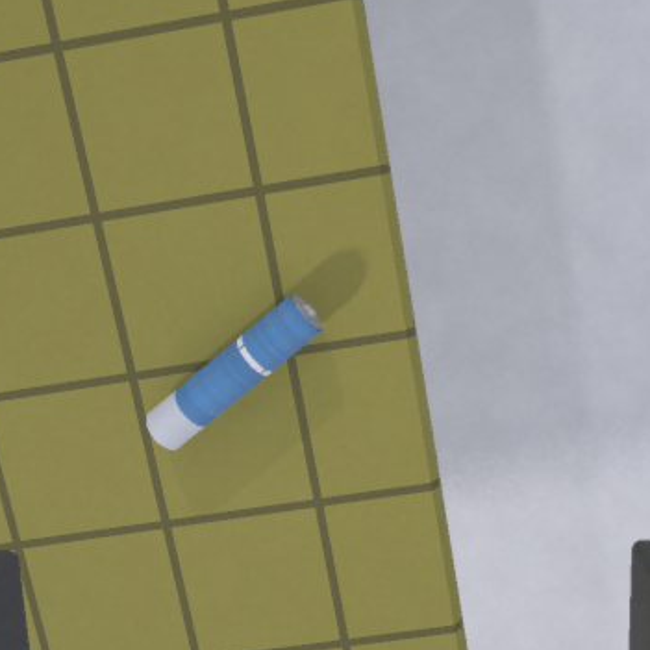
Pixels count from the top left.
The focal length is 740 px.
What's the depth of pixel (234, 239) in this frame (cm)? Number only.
16.6
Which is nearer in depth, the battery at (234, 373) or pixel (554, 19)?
battery at (234, 373)
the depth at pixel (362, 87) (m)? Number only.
0.156
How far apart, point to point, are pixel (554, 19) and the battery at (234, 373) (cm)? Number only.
83.3
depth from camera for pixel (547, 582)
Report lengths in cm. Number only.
100.9
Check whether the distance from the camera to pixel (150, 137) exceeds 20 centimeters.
No.
